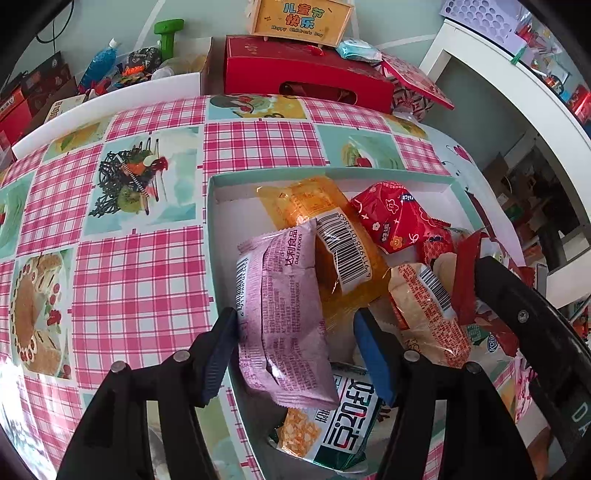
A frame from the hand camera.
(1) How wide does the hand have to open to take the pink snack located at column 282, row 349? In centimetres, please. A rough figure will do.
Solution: about 4 centimetres
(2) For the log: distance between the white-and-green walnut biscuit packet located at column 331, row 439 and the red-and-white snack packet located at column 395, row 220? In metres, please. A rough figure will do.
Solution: about 0.15 metres
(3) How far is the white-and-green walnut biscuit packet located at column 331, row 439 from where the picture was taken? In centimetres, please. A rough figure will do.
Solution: about 9 centimetres
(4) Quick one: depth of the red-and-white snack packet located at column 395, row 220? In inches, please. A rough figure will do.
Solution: about 6 inches
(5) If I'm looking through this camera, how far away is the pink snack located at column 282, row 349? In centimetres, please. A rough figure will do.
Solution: about 10 centimetres
